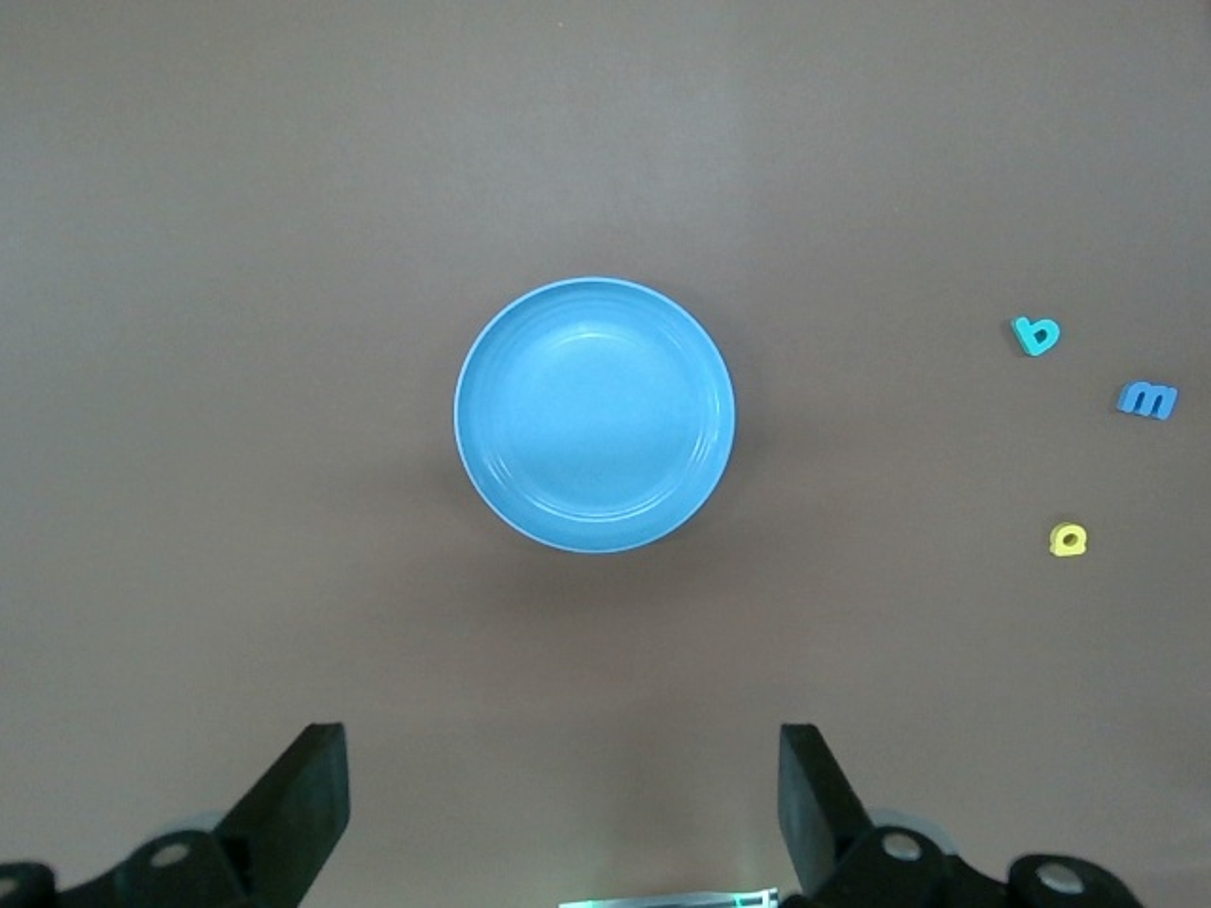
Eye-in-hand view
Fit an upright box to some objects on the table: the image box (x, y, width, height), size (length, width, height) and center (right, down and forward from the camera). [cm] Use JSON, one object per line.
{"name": "blue plate", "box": [454, 278, 280, 274], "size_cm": [19.2, 19.1, 2.0], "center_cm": [-0.8, -2.6, 53.1]}

